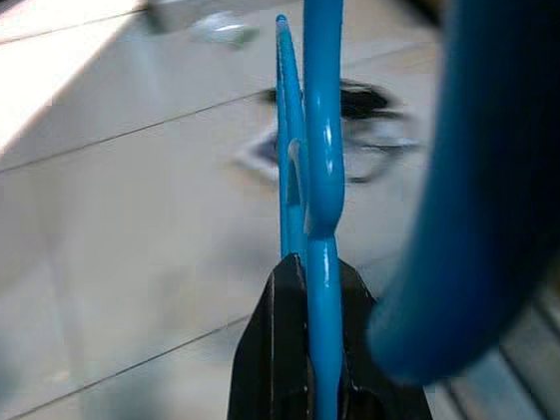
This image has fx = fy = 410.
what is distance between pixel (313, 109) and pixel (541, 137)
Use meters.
0.037 metres
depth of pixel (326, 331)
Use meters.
0.067 metres
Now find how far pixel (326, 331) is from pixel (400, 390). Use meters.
0.014 metres
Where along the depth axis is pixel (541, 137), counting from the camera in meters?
0.042 metres
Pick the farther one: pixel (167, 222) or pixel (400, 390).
Pixel (167, 222)
